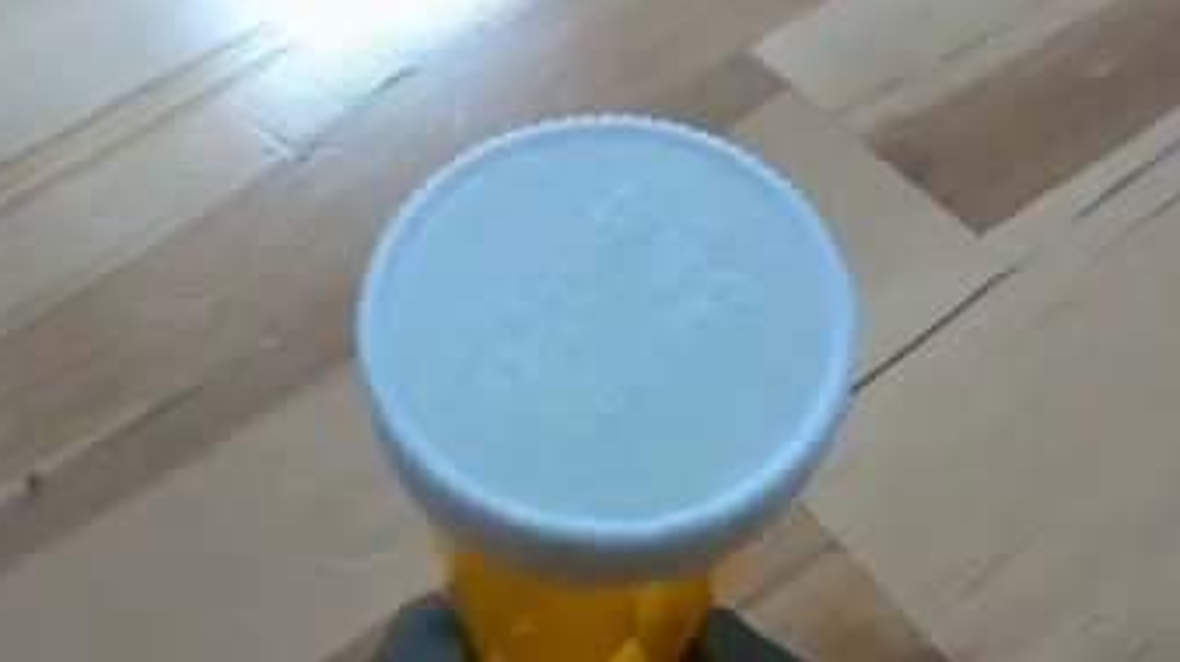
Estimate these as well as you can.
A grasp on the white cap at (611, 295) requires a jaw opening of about 2.7 cm.
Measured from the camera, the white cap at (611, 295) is 6.3 cm away.
